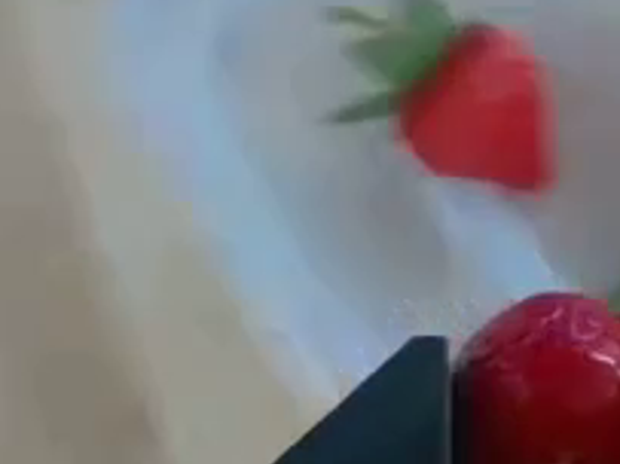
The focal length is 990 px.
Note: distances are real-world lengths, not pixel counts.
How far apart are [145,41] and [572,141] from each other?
4.12 inches

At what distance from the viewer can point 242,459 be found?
0.221 metres

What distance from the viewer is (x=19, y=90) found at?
25.4 cm

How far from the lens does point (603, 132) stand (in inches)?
8.23

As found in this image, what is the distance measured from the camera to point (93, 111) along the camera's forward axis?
0.247m

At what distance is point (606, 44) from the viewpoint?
21.2 centimetres

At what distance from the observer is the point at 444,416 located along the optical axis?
8.6 cm

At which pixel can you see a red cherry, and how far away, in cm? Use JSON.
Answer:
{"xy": [554, 407], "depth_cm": 9.4}

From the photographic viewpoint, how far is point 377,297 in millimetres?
218

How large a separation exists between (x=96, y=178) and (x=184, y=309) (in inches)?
1.53

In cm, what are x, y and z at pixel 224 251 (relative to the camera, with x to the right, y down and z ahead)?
(-1.8, 0.4, 23.1)

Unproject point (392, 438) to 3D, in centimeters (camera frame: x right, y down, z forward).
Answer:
(0.7, 1.6, 7.9)

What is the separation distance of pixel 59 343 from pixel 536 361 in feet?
0.535

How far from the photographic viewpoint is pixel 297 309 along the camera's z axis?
223mm

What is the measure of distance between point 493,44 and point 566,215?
0.139 feet
